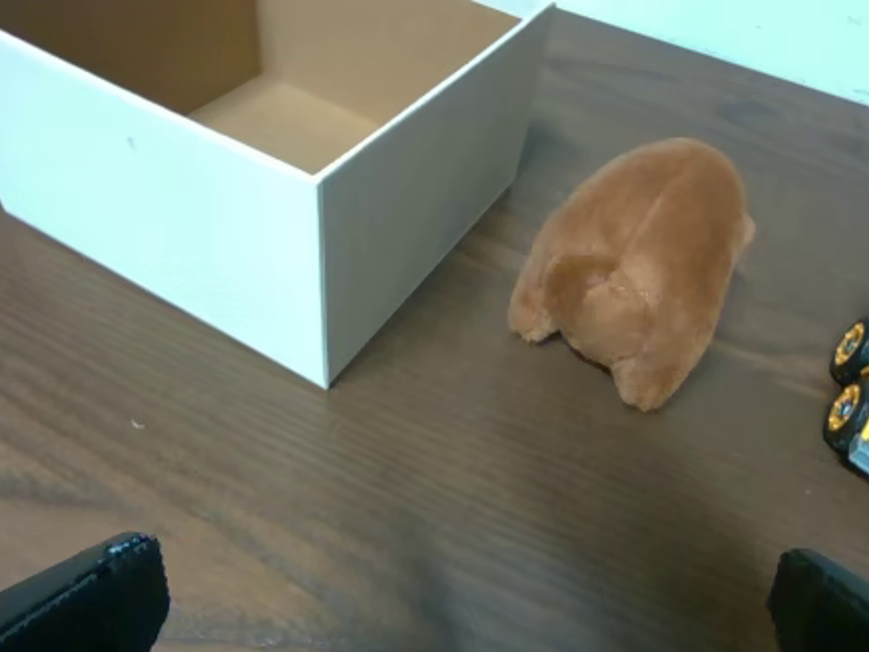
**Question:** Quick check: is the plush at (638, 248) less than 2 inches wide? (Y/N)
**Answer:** N.

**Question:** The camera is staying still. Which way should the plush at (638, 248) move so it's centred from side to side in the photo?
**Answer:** Left.

